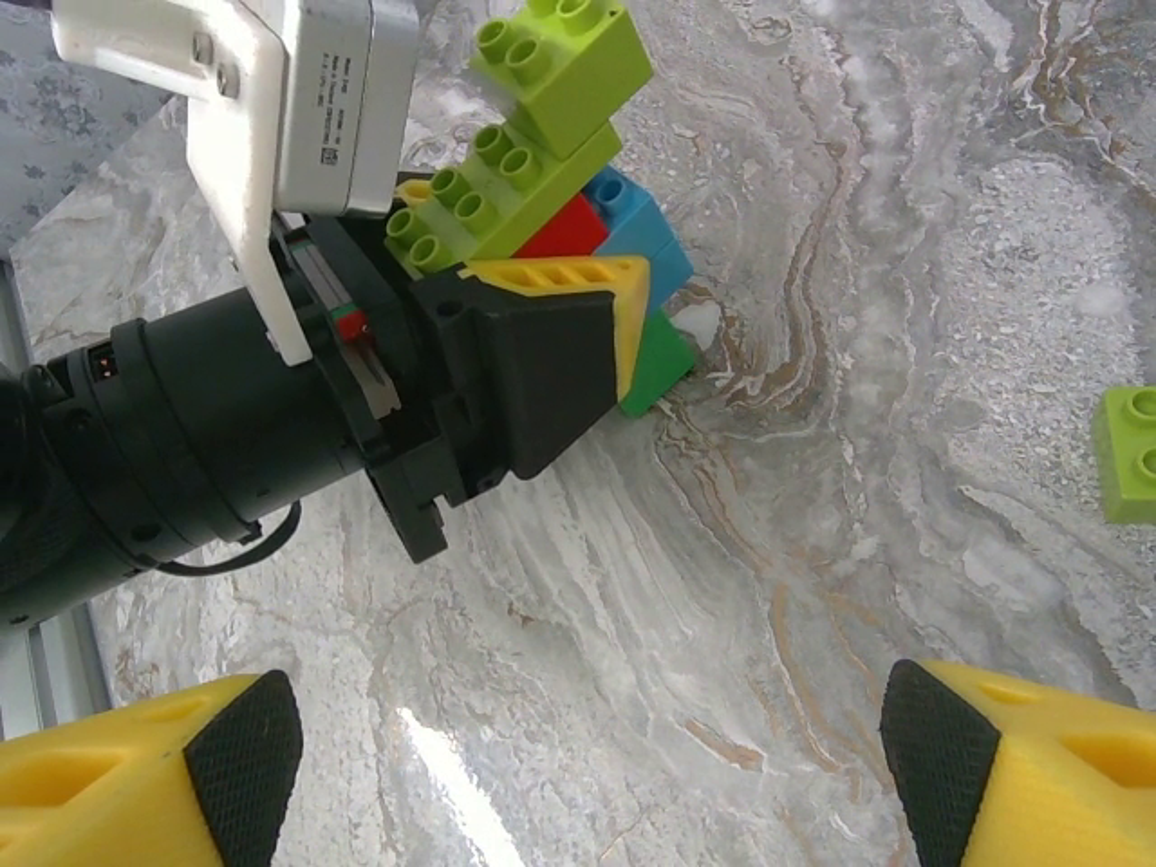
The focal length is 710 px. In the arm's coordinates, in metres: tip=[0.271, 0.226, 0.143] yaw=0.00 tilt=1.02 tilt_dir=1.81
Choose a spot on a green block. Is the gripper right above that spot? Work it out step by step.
Green block: pixel (568, 58)
Going straight down, the gripper lands at: (757, 773)
Error right in the picture ~ 0.000 m
Error up in the picture ~ 0.139 m
Picture right, in the arm's axes = (cos(yaw), sin(yaw)) = (cos(0.00), sin(0.00)) = (1.000, 0.000)
Picture up, in the arm's axes = (-sin(yaw), cos(yaw)) = (0.000, 1.000)
Move = error right * picture right + error up * picture up = 0.000 * (1.000, 0.000) + 0.139 * (0.000, 1.000) = (0.000, 0.139) m
Target = tip + move = (0.271, 0.226) + (0.000, 0.139) = (0.271, 0.365) m
Length of the move = sqrt(0.000**2 + 0.139**2) = 0.139 m
Lined up (within 0.02 m)? 0.139 >= 0.02, so no
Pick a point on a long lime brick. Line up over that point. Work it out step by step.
Long lime brick: pixel (488, 203)
Going straight down, the gripper lands at: (757, 773)
Error right in the picture ~ -0.030 m
Error up in the picture ~ 0.124 m
Picture right, in the arm's axes = (cos(yaw), sin(yaw)) = (cos(0.00), sin(0.00)) = (1.000, 0.000)
Picture up, in the arm's axes = (-sin(yaw), cos(yaw)) = (0.000, 1.000)
Move = error right * picture right + error up * picture up = -0.030 * (1.000, 0.000) + 0.124 * (0.000, 1.000) = (-0.030, 0.124) m
Target = tip + move = (0.271, 0.226) + (-0.030, 0.124) = (0.241, 0.350) m
Length of the move = sqrt((-0.030)**2 + 0.124**2) = 0.128 m
Lined up already (within 0.02 m)? 0.128 >= 0.02, so no
